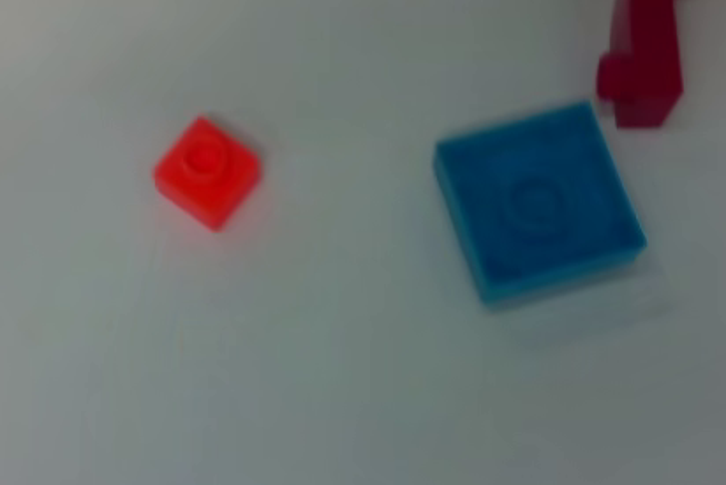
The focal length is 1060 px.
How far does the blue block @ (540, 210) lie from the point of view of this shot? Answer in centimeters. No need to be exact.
The depth is 21 cm.
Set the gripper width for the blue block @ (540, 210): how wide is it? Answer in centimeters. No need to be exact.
Around 3 cm across.
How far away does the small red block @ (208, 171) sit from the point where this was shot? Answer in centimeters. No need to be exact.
Close to 22 cm.
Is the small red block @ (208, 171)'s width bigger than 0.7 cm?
yes
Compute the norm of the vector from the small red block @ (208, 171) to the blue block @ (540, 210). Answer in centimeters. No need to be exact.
Looks like 7 cm.
